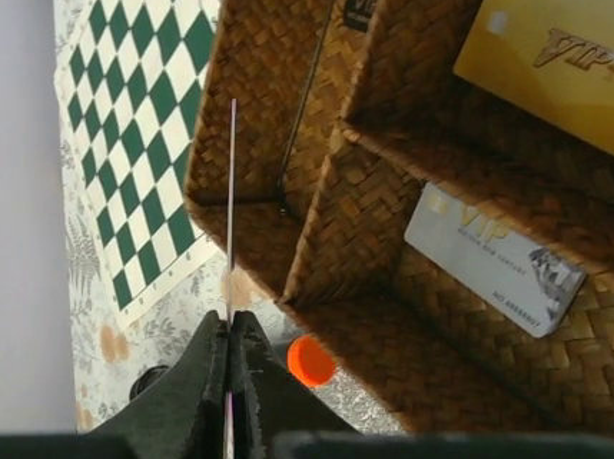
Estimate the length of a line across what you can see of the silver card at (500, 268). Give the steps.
Physical size: about 8.4 cm
Opposite edges: (412, 215), (566, 308)
Size in the image = sqrt((566 - 412)^2 + (308 - 215)^2) = 180 px
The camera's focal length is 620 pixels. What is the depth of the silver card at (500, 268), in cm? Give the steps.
Depth = focal length * physical size / size in the image = 620 * 8.4 / 180 = 28.9 cm
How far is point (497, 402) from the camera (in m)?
0.276
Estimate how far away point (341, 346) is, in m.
0.291
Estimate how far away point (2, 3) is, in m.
0.798
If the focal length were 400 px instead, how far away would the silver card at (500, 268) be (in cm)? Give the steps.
Depth = focal length * physical size / size in the image = 400 * 8.4 / 180 = 18.7 cm
